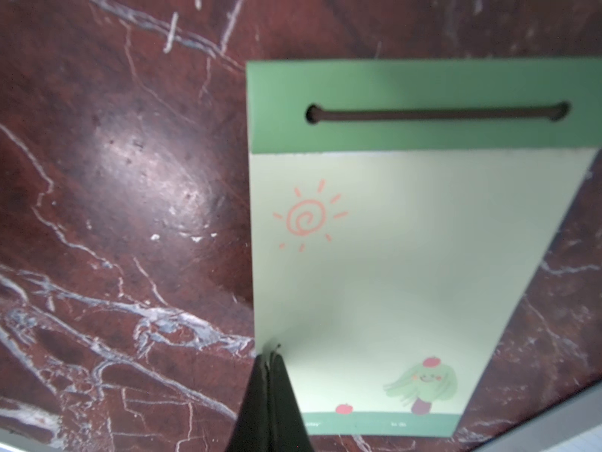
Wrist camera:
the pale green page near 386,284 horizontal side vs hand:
right
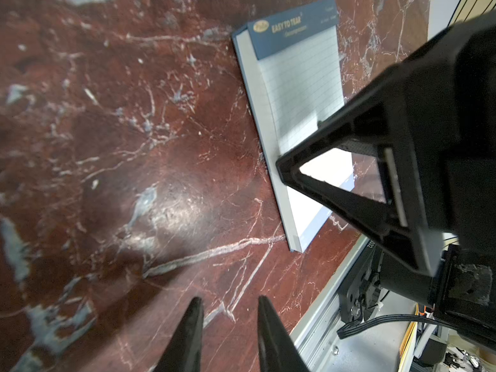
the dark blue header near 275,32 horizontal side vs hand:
right
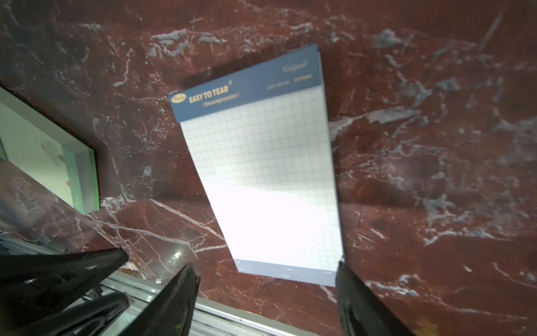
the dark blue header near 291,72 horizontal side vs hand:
right
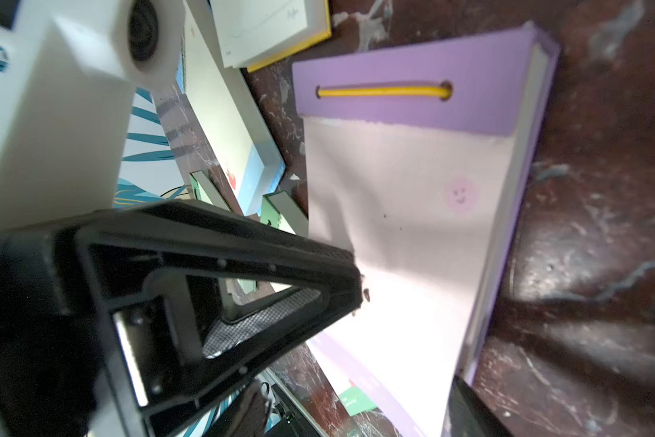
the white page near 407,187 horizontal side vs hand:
right
